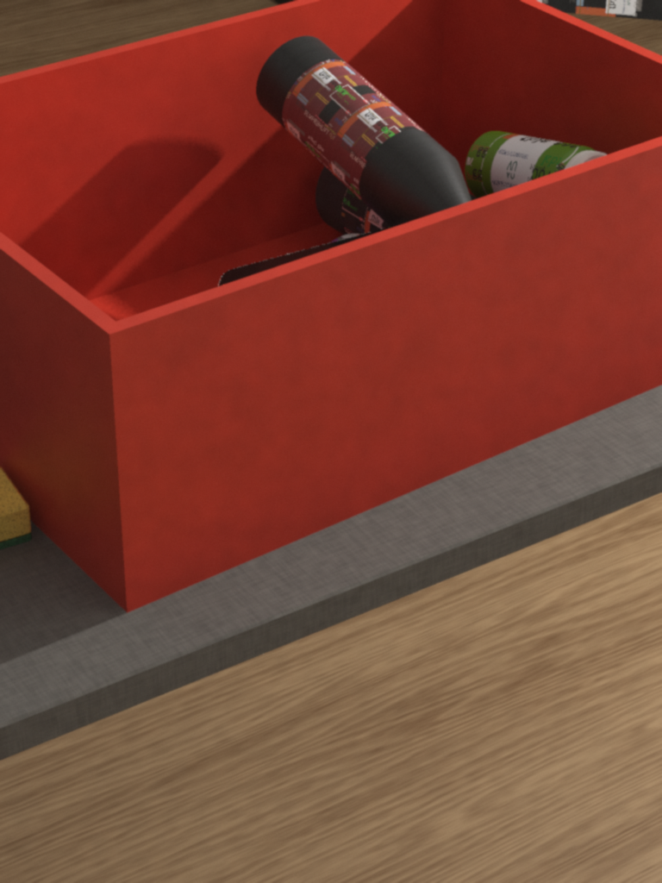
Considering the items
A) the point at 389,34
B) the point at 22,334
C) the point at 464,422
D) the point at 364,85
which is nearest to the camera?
the point at 22,334

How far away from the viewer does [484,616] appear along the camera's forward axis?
2.649 metres

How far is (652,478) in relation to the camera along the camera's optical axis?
1507 millimetres

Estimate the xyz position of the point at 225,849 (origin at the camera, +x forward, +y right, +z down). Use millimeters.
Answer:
(2282, -122, 473)

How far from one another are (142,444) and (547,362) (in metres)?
0.364

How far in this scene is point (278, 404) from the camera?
1345mm

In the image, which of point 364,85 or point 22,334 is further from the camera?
point 364,85

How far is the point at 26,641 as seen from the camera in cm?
132.1

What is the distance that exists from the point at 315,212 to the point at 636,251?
407 millimetres

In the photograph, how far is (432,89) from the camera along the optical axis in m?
1.838

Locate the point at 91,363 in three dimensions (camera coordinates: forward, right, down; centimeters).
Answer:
(126.2, -15.3, -5.0)

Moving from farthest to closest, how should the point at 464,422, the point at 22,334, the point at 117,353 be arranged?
the point at 464,422
the point at 22,334
the point at 117,353

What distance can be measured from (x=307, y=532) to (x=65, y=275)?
390 millimetres

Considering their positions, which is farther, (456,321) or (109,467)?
(456,321)

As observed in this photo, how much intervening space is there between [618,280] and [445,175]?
166 mm

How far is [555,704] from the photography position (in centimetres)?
249.9

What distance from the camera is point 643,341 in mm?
1560

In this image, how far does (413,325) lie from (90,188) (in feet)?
1.285

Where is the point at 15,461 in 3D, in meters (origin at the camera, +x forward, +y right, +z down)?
(1.425, -0.229, 0.015)

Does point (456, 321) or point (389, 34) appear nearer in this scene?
point (456, 321)

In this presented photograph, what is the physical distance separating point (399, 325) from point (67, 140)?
1.282 ft

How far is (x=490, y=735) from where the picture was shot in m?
2.450

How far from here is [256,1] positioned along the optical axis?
4.554 m
